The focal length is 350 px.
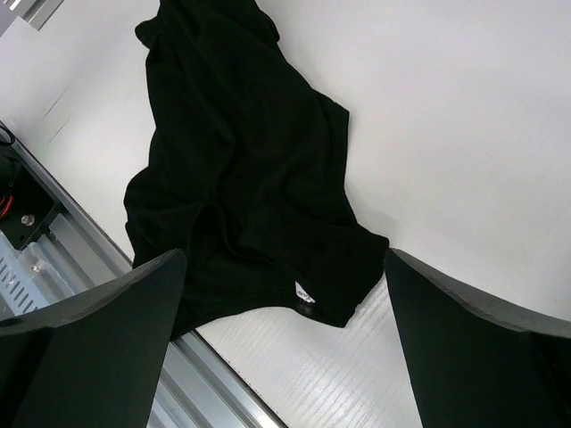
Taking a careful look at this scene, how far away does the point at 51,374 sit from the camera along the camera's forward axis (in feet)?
0.22

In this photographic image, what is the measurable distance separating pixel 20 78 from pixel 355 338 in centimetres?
56.7

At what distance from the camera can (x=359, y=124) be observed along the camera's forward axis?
309mm

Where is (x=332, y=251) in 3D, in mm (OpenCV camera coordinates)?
(34, 24, 257)

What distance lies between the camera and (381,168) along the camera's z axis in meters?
0.29

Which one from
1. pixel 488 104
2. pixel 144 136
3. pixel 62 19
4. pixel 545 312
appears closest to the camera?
pixel 545 312

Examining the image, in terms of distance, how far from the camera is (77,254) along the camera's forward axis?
1.208 ft

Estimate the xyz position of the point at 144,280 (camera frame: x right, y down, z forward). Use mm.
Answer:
(-46, 20, 111)

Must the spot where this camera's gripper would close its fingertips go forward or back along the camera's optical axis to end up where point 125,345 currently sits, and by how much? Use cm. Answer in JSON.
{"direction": "back", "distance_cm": 5.1}

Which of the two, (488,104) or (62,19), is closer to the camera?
(488,104)

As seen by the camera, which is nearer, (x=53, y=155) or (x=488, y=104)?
(x=488, y=104)

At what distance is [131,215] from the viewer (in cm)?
31.5

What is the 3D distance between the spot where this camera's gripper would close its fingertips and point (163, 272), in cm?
4.9

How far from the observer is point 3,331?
6.6 cm

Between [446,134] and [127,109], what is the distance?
0.34 meters

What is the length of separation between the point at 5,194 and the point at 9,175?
0.93 inches

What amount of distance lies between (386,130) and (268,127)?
0.343 feet

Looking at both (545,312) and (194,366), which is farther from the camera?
(194,366)

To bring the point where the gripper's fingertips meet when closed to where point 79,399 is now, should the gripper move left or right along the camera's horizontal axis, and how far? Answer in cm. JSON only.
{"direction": "left", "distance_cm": 4.5}

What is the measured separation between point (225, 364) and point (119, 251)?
16.3 centimetres

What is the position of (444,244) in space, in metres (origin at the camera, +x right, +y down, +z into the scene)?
(0.119, 0.020, 0.261)

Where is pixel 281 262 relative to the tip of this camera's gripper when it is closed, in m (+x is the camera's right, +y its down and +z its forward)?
(-0.003, 0.016, 0.120)

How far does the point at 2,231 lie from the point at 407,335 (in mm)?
465

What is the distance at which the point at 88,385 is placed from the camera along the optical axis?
8.0cm

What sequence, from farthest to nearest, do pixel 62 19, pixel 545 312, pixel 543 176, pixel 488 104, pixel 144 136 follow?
pixel 62 19, pixel 144 136, pixel 488 104, pixel 543 176, pixel 545 312

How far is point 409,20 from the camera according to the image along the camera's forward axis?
1.058ft

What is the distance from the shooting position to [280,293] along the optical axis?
0.28m
